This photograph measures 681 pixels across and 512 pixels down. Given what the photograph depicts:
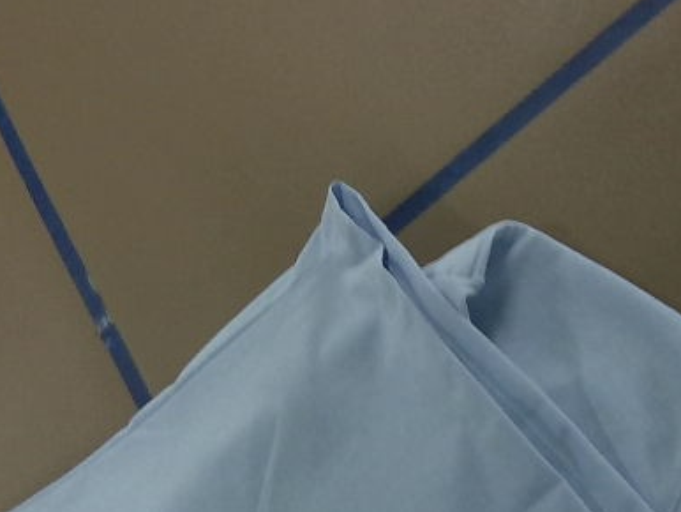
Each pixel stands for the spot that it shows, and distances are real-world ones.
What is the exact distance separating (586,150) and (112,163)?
0.24m

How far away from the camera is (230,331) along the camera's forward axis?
379 millimetres

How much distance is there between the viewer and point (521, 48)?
0.34 meters

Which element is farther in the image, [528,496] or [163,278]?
[163,278]

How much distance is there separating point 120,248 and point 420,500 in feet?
0.66

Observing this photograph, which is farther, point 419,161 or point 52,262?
point 52,262

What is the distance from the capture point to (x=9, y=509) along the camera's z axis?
42.0 cm

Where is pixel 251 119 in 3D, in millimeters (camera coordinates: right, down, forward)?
(-42, -65, 396)

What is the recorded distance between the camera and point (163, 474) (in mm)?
381

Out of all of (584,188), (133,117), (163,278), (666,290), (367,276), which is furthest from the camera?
(133,117)

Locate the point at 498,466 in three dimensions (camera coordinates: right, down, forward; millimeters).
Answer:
(61, 82, 308)

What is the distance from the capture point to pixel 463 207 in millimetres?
336

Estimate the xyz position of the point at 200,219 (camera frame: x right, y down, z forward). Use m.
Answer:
(-0.067, -0.017, 0.400)

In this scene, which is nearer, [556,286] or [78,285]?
[556,286]

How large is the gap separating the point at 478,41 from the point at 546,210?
8.2 centimetres

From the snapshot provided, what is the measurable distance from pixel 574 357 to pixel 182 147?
0.22 metres

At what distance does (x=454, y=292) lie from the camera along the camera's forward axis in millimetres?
330

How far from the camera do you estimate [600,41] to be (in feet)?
1.06

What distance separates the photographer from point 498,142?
0.34 m

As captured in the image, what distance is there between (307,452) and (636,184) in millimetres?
175

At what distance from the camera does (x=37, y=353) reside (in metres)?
0.43

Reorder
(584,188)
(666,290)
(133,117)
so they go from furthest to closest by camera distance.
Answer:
(133,117)
(584,188)
(666,290)

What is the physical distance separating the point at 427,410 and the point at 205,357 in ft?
0.37
